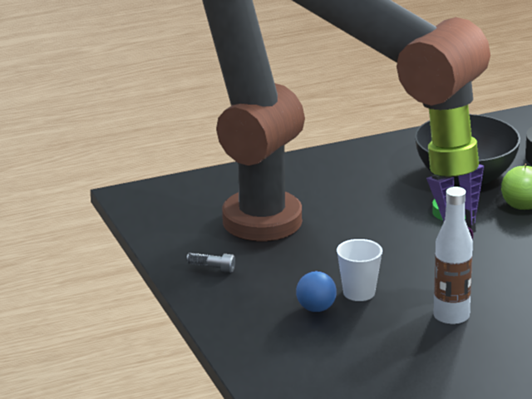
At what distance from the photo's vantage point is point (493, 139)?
153.66 inches

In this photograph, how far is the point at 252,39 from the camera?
3.54m

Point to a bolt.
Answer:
(213, 261)

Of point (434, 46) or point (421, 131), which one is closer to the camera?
point (434, 46)

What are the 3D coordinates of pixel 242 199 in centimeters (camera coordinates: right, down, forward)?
(-4.2, -0.1, 367.3)

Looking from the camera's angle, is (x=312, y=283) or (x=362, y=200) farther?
(x=362, y=200)

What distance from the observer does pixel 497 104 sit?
6135 mm

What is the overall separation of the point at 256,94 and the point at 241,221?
238mm

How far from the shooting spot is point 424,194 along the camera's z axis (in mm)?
3806

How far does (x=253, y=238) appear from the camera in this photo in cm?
365.7

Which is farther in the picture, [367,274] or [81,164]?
[81,164]

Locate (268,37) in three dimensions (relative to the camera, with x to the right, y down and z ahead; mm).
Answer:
(9, -513, 6579)

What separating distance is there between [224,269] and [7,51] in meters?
3.11

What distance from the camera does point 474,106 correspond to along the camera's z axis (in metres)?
6.12

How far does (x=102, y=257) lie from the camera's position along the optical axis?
5.37 metres

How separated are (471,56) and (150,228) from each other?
71.2 centimetres

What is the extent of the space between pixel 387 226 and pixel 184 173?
1.404 feet

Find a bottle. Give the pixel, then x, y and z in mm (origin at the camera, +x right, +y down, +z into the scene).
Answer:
(453,263), at (304, 103, 3359)

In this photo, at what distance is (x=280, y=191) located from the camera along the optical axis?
3662mm
